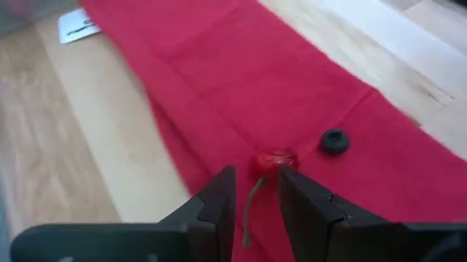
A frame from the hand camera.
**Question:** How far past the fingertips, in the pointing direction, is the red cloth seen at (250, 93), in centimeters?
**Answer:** The red cloth seen at (250, 93) is 5.8 cm ahead.

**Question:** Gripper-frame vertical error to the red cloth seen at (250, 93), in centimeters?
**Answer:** In the end effector's frame, the vertical correction needed to align with the red cloth seen at (250, 93) is 2.5 cm up.

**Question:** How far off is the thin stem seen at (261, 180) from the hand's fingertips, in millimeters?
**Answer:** Approximately 18 mm.

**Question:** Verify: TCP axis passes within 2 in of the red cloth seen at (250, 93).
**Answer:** Yes.

